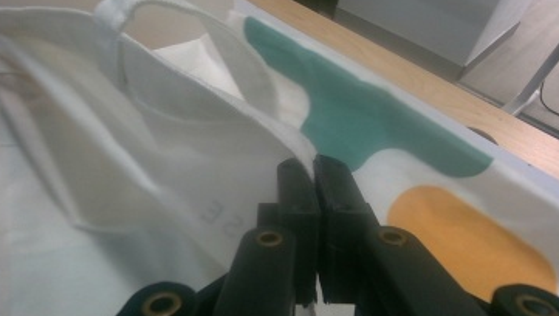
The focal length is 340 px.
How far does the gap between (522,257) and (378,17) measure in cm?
174.5

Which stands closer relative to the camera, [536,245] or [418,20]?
[536,245]

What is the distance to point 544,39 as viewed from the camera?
6.626 ft

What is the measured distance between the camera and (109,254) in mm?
220

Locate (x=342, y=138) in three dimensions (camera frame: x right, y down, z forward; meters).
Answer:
(0.058, -0.018, 0.309)

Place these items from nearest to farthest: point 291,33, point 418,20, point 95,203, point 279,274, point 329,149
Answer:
point 279,274 → point 95,203 → point 329,149 → point 291,33 → point 418,20

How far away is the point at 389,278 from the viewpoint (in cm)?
6.0

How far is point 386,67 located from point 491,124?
14.8 cm

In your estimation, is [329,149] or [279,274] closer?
[279,274]

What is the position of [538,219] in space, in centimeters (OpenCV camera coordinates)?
(20.1, 4.8, 25.9)

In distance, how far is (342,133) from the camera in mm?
311

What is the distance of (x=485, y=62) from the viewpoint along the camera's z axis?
1.756 metres

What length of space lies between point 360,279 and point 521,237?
25.2cm

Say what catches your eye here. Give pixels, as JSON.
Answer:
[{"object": "white fabric", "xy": [185, 143]}]

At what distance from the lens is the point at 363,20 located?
5.989ft

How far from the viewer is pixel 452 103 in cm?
41.7

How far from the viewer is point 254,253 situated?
6.7 cm

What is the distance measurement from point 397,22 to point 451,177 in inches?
64.61
